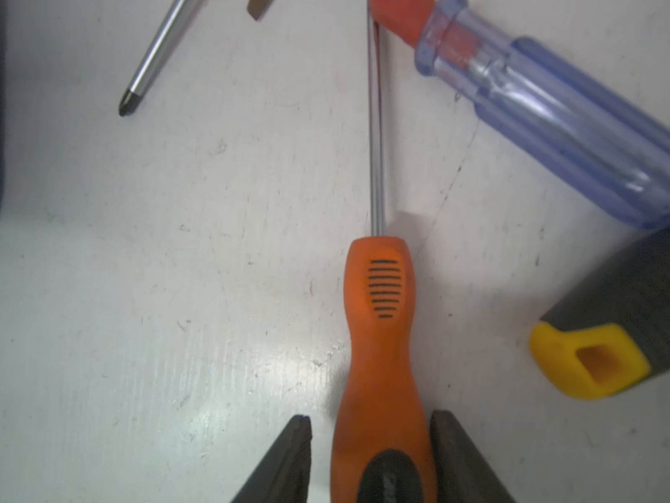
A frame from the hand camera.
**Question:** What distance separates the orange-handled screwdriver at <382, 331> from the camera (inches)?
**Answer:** Looks like 3.1 in.

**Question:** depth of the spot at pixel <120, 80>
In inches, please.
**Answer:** It's roughly 5.6 in from the lens.

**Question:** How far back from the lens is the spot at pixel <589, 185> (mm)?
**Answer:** Roughly 70 mm from the viewpoint.

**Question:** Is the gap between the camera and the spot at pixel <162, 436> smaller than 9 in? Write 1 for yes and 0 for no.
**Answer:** 1

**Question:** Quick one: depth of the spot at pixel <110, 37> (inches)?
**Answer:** Looks like 5.7 in.

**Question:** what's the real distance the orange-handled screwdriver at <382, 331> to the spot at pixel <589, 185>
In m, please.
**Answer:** My estimate is 0.065 m.

